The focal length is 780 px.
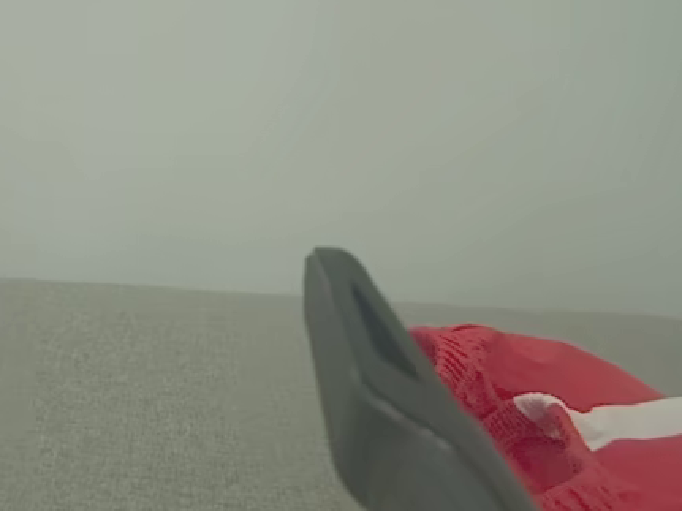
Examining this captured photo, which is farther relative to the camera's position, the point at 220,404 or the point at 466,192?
the point at 466,192

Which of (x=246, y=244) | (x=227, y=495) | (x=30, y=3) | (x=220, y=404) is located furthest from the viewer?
(x=246, y=244)

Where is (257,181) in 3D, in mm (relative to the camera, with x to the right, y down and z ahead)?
(-72, -65, 673)

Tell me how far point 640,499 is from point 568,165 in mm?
436

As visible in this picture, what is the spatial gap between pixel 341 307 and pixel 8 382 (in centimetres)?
32.0

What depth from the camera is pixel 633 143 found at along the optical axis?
0.700 m

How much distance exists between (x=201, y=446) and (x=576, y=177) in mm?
461

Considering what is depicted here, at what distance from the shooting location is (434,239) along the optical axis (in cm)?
71.2

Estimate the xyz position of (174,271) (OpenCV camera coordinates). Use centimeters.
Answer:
(-14.9, 1.5, 69.6)

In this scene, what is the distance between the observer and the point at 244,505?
0.322 meters

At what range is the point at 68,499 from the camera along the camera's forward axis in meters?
0.305

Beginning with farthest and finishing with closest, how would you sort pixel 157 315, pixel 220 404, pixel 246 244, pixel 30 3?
pixel 246 244
pixel 30 3
pixel 157 315
pixel 220 404

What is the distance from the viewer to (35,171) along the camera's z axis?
643 millimetres

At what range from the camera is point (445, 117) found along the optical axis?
2.207 ft

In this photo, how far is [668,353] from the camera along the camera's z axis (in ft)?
1.684

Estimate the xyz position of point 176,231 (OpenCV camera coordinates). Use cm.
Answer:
(-14.4, -2.1, 68.2)

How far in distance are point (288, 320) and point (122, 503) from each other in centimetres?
19.0

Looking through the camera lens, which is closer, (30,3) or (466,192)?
(30,3)

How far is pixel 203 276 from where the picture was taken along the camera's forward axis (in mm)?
700

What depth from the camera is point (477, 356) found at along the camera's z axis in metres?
0.346

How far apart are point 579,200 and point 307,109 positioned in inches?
9.41

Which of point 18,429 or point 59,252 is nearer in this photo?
point 18,429

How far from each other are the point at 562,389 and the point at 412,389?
11.05 inches
